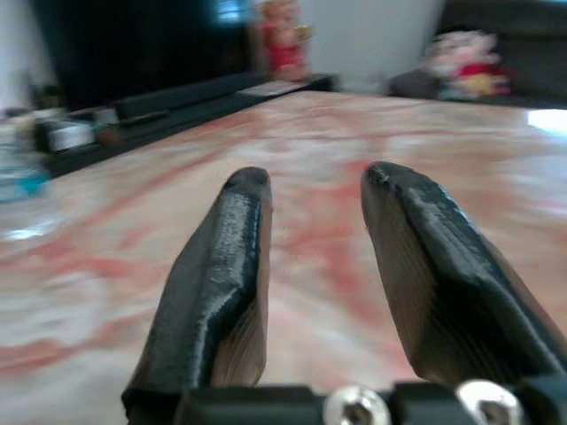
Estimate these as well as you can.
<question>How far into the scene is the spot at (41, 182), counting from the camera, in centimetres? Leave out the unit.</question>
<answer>37.6</answer>
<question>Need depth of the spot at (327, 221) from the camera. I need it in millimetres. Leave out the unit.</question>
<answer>354</answer>
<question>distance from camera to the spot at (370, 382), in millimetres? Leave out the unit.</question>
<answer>200</answer>
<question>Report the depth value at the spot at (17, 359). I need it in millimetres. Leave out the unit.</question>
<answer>234</answer>
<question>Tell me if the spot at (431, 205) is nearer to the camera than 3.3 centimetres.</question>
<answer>No.</answer>
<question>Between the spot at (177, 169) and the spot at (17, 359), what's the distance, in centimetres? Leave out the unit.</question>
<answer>31.2</answer>
